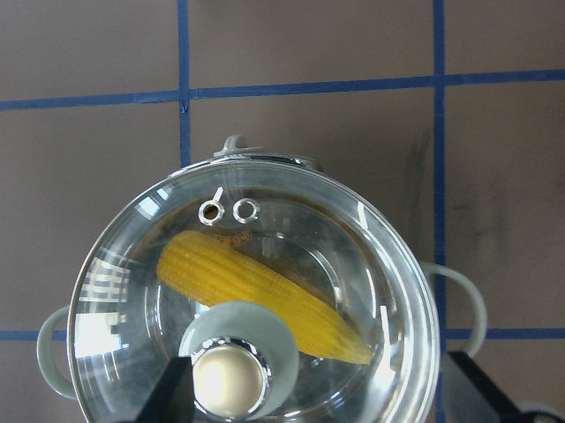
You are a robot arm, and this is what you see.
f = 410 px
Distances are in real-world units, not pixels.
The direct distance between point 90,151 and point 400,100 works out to thirty-three centimetres.
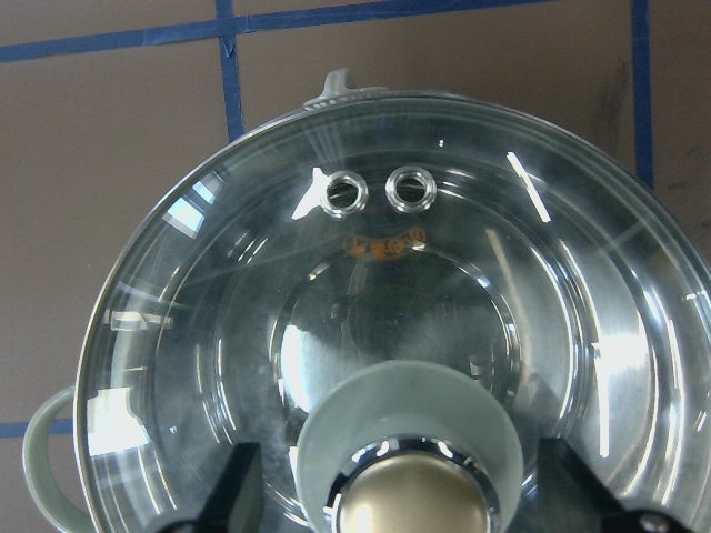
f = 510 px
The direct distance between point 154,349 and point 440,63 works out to twenty-two centimetres.
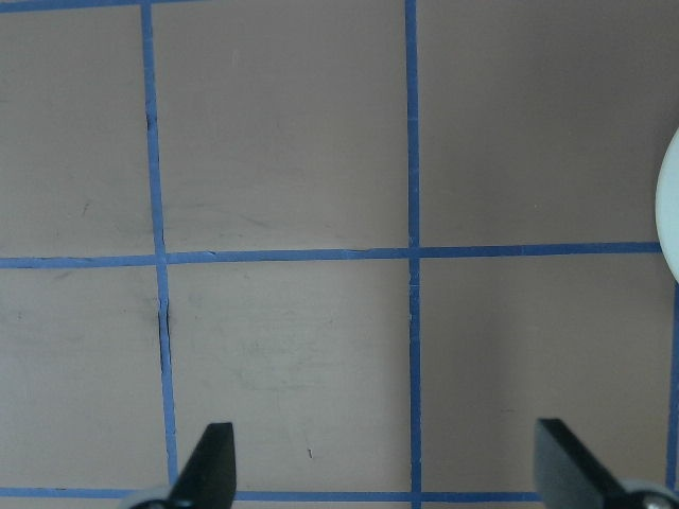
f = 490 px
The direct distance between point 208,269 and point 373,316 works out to sixteen centimetres.
